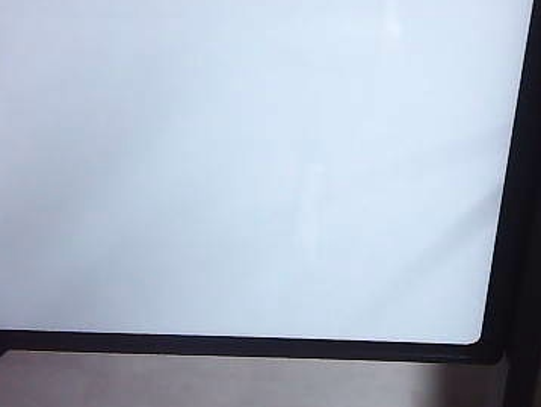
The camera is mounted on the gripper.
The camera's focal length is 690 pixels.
Estimate the distance that separates the point at (3, 309) and the point at (529, 24). I need it in m. No need to be exact.

0.37 meters

Tell me the distance from the viewpoint to the point at (299, 236). I need it in m. No need to be exact.

0.43 meters

Which one is deeper in the image, the point at (3, 309) or the point at (188, 117)?

The point at (3, 309)

For this image, determine the depth of the point at (191, 17). I need it in m. No need to be exact.

0.36 meters

In terms of distance to the camera, which is greater: the point at (392, 229) or the point at (529, 24)?

The point at (392, 229)

Where along the depth axis is the point at (100, 179), counting from the camera (m)? No need to be exact.

0.42 meters

